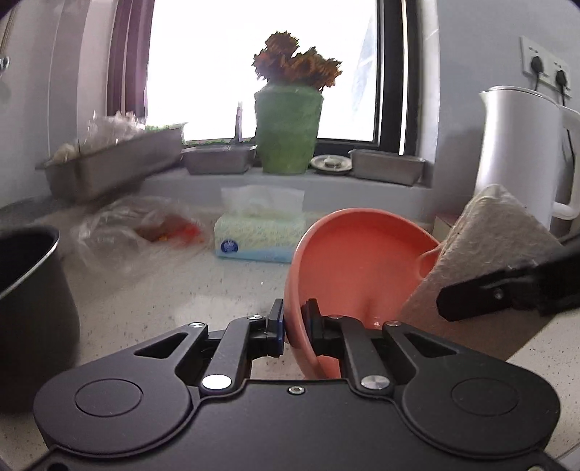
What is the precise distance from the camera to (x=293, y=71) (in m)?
0.381

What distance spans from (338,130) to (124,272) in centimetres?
56.3

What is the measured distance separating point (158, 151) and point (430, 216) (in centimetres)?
54.6

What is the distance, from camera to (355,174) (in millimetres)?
468

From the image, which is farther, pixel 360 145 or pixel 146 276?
pixel 360 145

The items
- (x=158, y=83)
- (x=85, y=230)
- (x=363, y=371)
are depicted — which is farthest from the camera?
(x=158, y=83)

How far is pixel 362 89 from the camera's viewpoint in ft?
1.912

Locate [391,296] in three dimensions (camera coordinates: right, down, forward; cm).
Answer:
(7.0, 4.3, 18.8)

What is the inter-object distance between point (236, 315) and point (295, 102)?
341 millimetres

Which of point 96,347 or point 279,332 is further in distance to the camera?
point 96,347

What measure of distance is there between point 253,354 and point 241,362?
33 millimetres

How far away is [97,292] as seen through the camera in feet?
0.940

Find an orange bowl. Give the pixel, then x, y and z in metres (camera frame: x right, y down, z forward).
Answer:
(359, 261), at (0.044, 0.017, 0.188)

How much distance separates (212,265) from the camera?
381mm

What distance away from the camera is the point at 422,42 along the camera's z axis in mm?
406

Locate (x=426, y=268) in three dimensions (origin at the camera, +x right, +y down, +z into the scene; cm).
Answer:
(9.6, 2.3, 18.5)

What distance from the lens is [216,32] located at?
54.5 cm

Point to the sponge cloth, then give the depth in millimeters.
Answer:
[482, 254], 110 millimeters

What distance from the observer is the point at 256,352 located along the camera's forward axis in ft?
0.338
